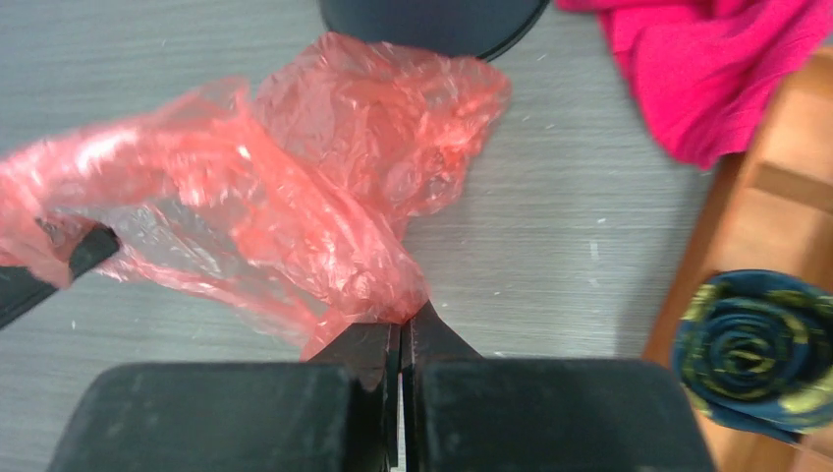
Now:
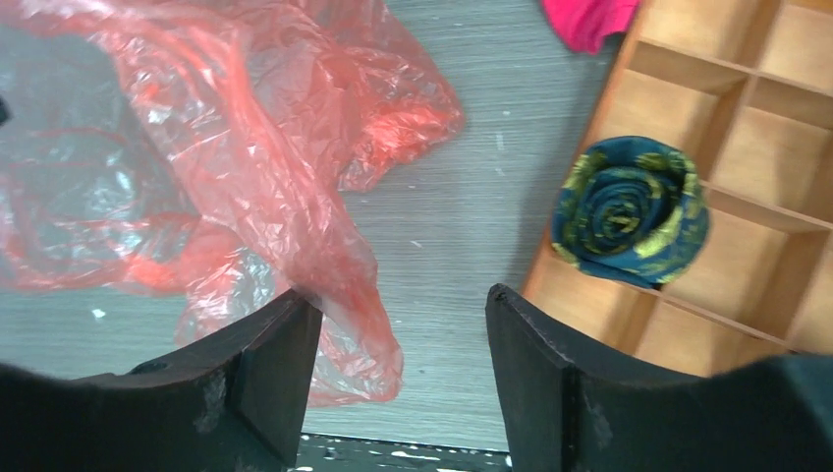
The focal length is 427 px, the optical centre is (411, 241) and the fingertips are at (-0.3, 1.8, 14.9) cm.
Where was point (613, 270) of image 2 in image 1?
[746, 419]
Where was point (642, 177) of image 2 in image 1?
[778, 314]
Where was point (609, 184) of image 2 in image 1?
[729, 312]
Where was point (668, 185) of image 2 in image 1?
[812, 327]
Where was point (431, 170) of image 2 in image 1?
[518, 277]
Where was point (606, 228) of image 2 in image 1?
[729, 363]
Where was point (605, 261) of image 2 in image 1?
[739, 407]
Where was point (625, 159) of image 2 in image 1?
[753, 291]
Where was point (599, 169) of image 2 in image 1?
[721, 298]
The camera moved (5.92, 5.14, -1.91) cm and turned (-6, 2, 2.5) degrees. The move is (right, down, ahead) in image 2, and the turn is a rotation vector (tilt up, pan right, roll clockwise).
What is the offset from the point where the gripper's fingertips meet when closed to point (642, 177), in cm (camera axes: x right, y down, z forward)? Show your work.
Same point in image 1: (778, 314)
Lens distortion: small
With the camera's turn undone = (778, 314) rotated by (6, -2, -2.5) degrees = (751, 252)
Disparity in x = 751 - 642 = 109 px
Pixels from centre = 751 - 411 = 340 px
Depth = (focal length * move right - pixels from centre * move ahead) / disparity = (427 * 5.92 - 340 * (-1.91)) / 109 = (2527.84 - (-649.4)) / 109 = 3177.24 / 109 = 29.1 cm
Right of the camera: about 15.9 cm
Down from the camera: about -4.4 cm
From the fingertips = (right, down, depth) - fingertips = (15.9, -4.4, 29.1) - (-0.3, 1.8, 14.9) = (16.2, -6.2, 14.2) cm
Between the fingers? no
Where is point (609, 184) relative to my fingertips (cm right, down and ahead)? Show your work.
Same point in image 1: (729, 312)
Lens distortion: small
With the camera's turn undone = (729, 312) rotated by (6, -2, -2.5) degrees = (705, 252)
Disparity in x = 705 - 609 = 96 px
Pixels from centre = 705 - 411 = 294 px
Depth = (focal length * move right - pixels from centre * move ahead) / disparity = (427 * 5.92 - 294 * (-1.91)) / 96 = (2527.84 - (-561.54)) / 96 = 3089.38 / 96 = 32.2 cm
Right of the camera: about 15.1 cm
Down from the camera: about -4.3 cm
From the fingertips = (right, down, depth) - fingertips = (15.1, -4.3, 32.2) - (-0.3, 1.8, 14.9) = (15.4, -6.1, 17.3) cm
Between the fingers? no
